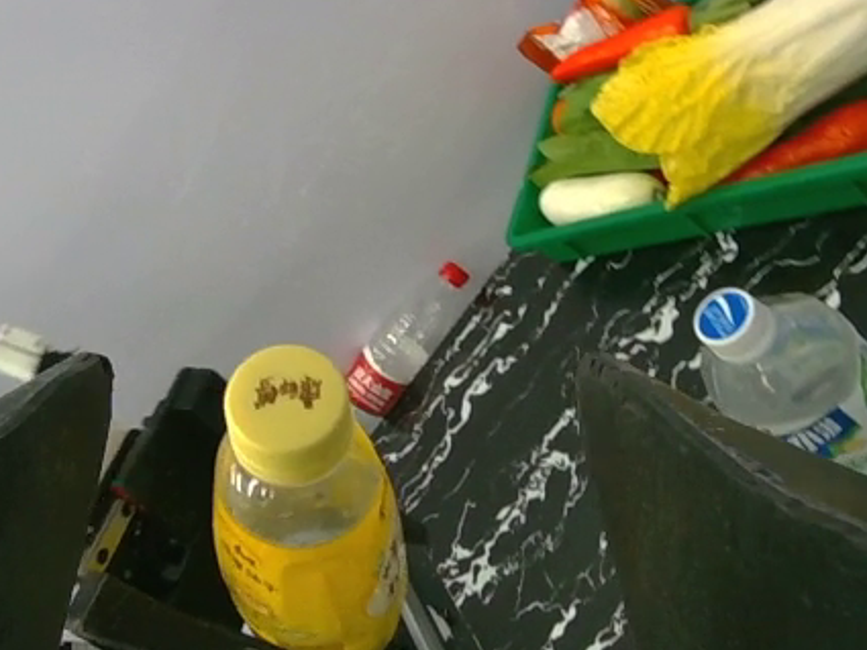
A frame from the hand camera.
Compute the distance from the fingertips to the yellow cap @ 288,396.
=> approx 5.0 cm
Find the left/right offset of the bottle @ 790,369 relative to the tips of the gripper.
=> Roughly 19.7 cm to the right.
What's the forward offset of the bottle @ 790,369 from the fingertips along the tool axis?
=> 11.4 cm.
